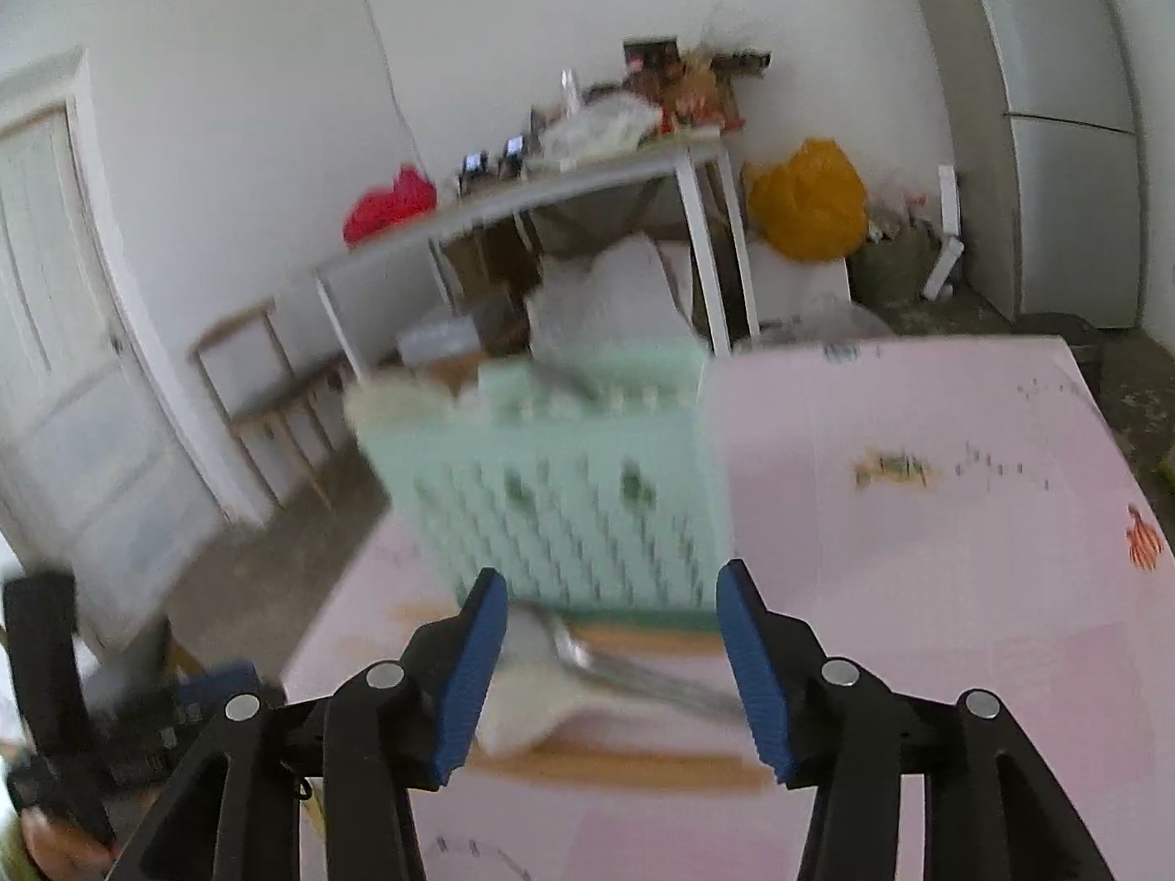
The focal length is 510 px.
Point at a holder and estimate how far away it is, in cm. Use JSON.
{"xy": [565, 487], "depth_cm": 22.1}
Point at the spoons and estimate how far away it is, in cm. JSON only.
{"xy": [614, 673], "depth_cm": 25.0}
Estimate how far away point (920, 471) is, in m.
0.30
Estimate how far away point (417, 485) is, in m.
0.25
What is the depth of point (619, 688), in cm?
24.2
